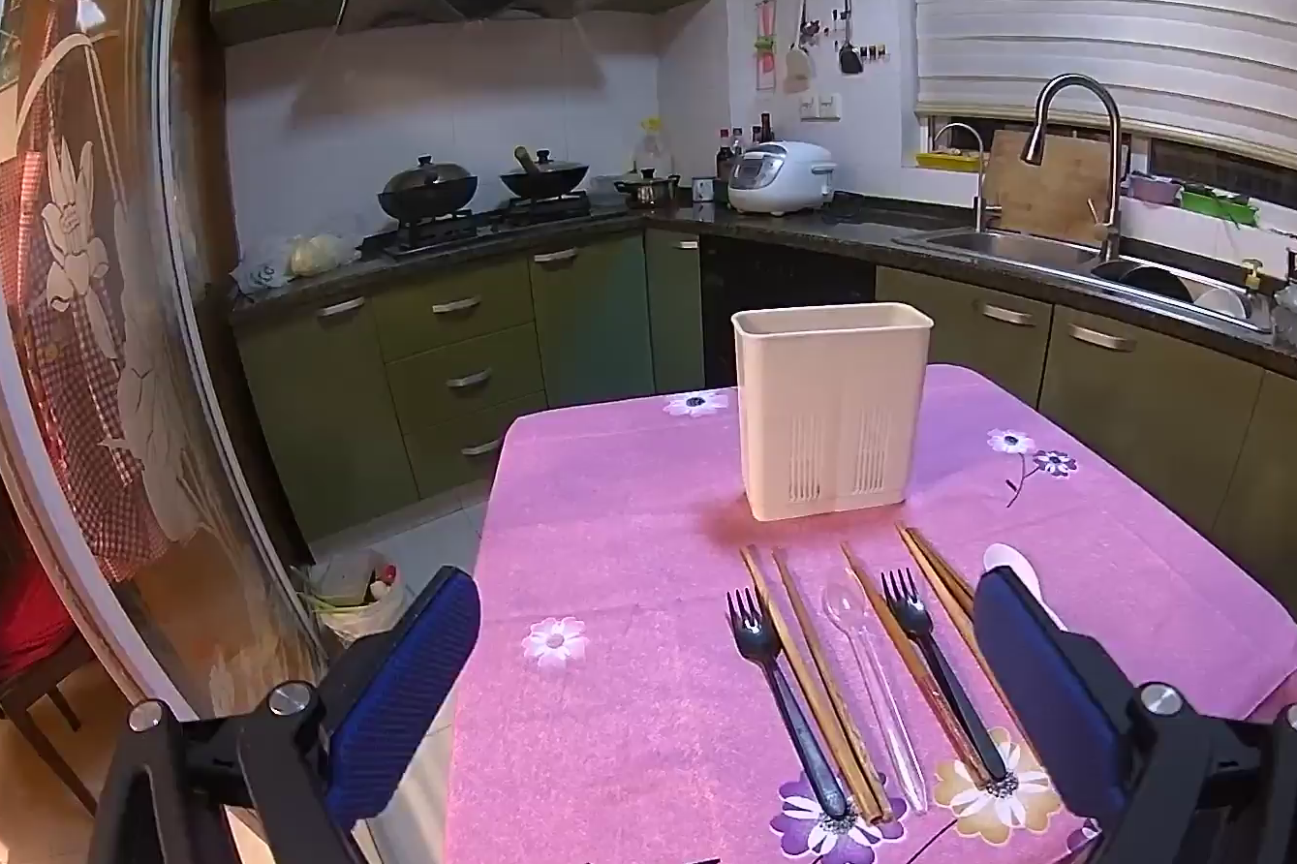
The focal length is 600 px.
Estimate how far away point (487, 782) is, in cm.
25.4
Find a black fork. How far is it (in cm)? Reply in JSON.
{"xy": [900, 588], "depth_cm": 38.9}
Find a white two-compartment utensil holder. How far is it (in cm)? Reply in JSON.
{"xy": [829, 379], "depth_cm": 42.0}
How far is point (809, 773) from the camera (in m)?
0.26
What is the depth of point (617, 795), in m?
0.25
